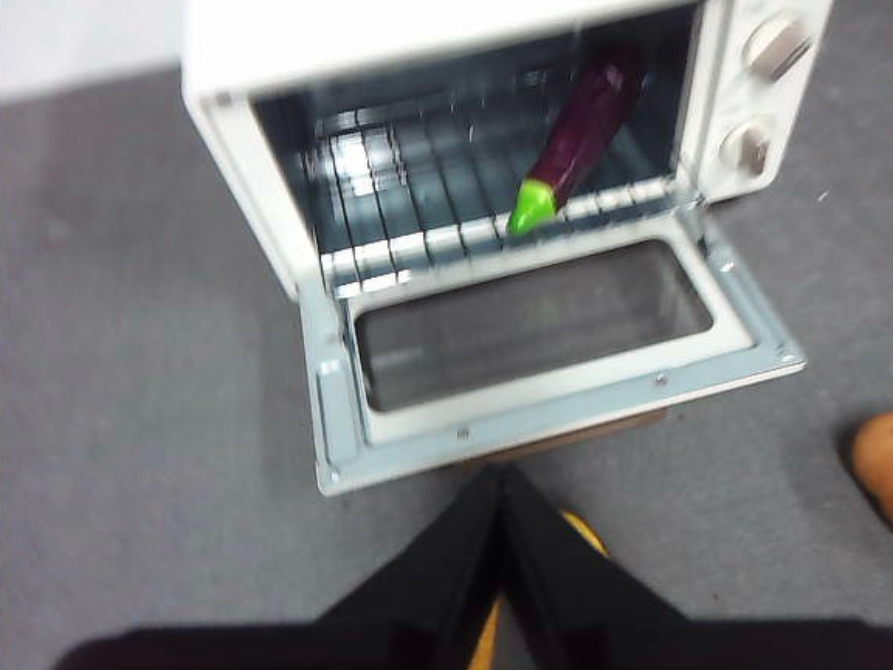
Does hugging the left side of the frame give less or more clearance from the eggplant than hugging the right side? more
In standard image coordinates, is the x value of the eggplant greater than half the image width? yes
